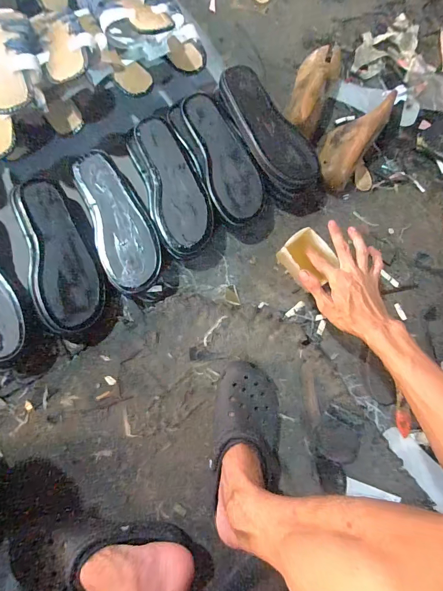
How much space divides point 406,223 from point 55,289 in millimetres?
650

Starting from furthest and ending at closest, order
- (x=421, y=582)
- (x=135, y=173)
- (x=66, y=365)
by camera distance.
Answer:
(x=135, y=173)
(x=66, y=365)
(x=421, y=582)

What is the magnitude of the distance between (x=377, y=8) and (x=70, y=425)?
1.035m

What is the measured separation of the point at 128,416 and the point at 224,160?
462mm

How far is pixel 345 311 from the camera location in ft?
1.604

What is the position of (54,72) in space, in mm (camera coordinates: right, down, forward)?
(-243, -324, 475)

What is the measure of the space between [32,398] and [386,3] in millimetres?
1065

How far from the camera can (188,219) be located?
557 mm

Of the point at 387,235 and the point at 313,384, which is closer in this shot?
the point at 313,384

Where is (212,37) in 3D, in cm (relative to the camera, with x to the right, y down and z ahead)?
(-1.7, -51.2, 64.8)

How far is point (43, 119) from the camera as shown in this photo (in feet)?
1.757

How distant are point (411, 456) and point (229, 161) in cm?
60.5

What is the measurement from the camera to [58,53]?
0.494 m

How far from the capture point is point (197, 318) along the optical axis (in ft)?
1.841

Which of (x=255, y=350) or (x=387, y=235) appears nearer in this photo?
(x=255, y=350)

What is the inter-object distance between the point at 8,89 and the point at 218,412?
1.835ft

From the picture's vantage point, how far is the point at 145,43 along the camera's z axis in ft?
1.892

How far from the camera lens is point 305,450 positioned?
0.546 meters

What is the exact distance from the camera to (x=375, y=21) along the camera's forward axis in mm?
710

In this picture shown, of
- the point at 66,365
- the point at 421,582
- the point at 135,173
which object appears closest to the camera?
the point at 421,582

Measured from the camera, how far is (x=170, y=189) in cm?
56.0

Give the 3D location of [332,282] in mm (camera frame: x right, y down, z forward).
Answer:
(178, -21, 521)
